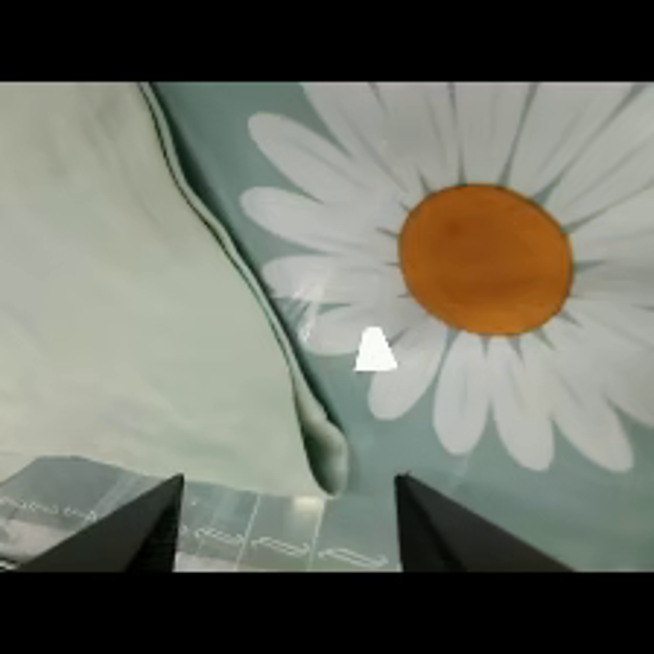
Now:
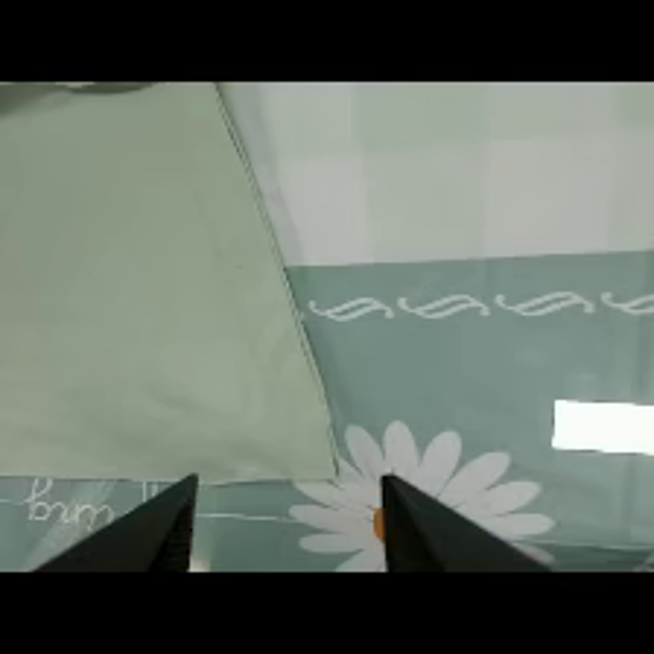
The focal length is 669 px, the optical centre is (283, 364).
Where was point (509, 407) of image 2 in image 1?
out of view
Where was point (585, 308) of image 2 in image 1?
out of view
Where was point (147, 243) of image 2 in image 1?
out of view
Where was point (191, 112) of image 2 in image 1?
out of view
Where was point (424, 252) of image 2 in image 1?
out of view
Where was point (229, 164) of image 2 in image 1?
out of view
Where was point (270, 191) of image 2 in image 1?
out of view
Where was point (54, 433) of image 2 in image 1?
out of view
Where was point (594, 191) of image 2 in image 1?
out of view
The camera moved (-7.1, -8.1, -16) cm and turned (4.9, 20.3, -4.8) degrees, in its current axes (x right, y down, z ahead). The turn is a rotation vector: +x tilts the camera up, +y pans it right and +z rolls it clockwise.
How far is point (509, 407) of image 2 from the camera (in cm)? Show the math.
Same point in image 1: out of view, so can't triangulate
Depth by eye ≈ 26.9 cm
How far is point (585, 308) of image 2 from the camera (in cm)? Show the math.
Same point in image 1: out of view, so can't triangulate
Depth by eye ≈ 24.1 cm
